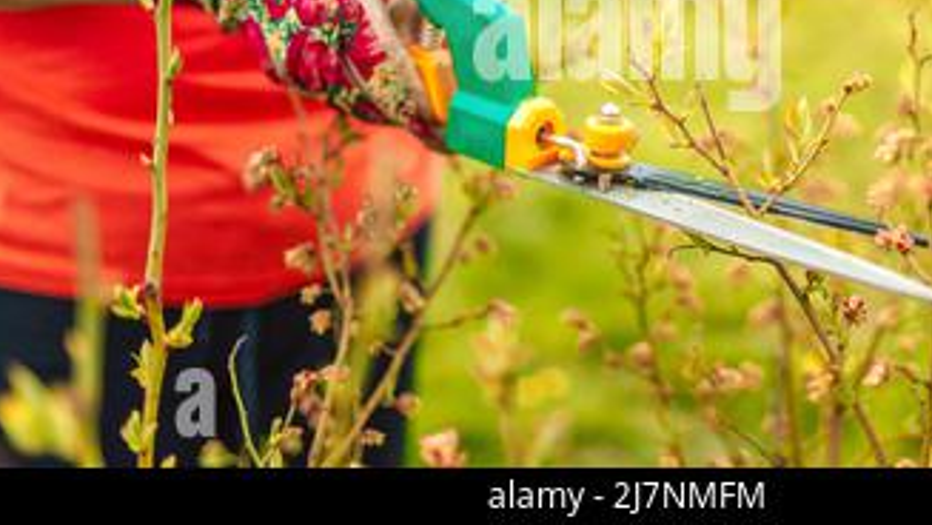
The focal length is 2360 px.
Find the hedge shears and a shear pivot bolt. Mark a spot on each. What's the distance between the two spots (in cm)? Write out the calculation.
Hedge shears: pixel (602, 141), depth ≈ 109.2 cm
Shear pivot bolt: pixel (608, 141), depth ≈ 109.2 cm
Difference in the image plane ≈ 0.3 cm
Depth difference = 109.2 - 109.2 = 0.0 cm
Total distance = √(difference in the image plane² + depth difference²) = √(0.3² + 0.0²) = 0.3 cm
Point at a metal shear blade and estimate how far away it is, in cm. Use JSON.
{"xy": [745, 235], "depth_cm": 102.0}
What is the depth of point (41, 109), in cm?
120.8
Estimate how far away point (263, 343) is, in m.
1.279
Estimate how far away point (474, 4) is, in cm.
116.6
